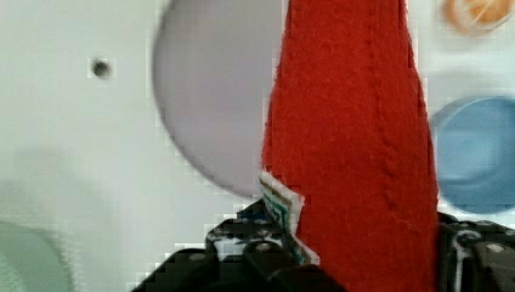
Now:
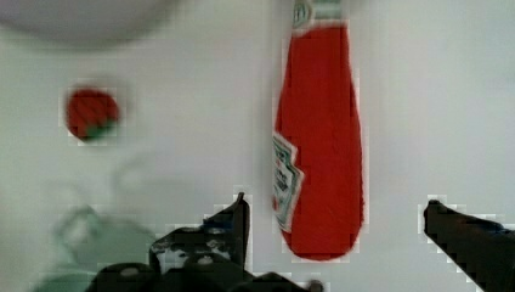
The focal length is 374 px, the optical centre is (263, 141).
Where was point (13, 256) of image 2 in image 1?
out of view
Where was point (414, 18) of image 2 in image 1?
out of view
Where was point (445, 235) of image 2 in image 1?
moved
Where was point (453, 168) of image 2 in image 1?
out of view
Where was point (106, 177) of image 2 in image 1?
out of view
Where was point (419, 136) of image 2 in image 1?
out of view
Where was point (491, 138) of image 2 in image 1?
out of view
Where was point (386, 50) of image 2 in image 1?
out of view
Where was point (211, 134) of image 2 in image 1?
out of view
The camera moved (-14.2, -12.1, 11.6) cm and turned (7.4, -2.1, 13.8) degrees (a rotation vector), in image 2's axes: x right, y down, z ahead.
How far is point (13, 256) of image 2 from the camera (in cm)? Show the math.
Same point in image 1: out of view, so can't triangulate
Depth by eye ≈ 28.0 cm
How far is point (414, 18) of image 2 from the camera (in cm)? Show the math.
Same point in image 1: out of view, so can't triangulate
Depth by eye ≈ 27.1 cm
